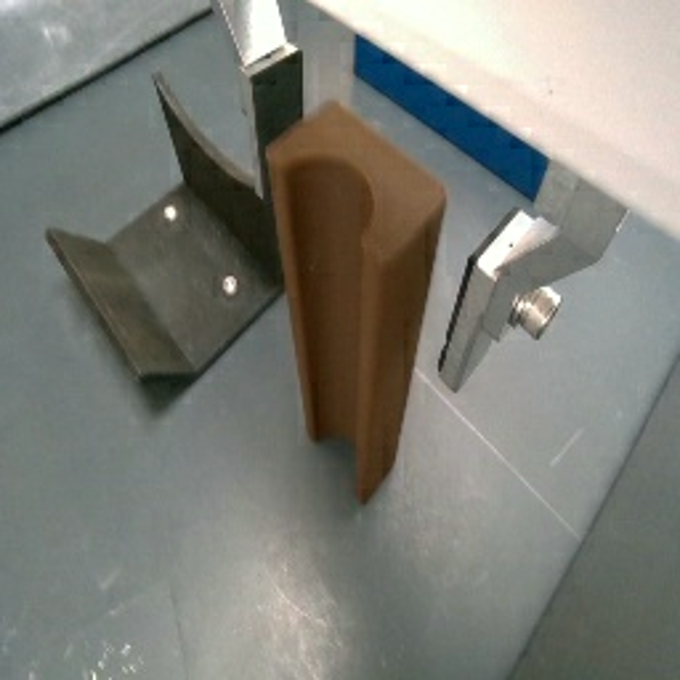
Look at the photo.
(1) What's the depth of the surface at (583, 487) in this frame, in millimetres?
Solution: Depth: 229 millimetres.
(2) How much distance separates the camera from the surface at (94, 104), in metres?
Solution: Depth: 0.392 metres.
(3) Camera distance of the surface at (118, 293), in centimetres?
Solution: That's 26.6 centimetres.
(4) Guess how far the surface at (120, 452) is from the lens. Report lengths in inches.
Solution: Estimated at 9.6 inches.
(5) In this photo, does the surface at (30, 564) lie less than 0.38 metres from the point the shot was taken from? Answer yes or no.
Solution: yes
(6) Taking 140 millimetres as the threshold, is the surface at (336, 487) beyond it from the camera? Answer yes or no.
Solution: yes
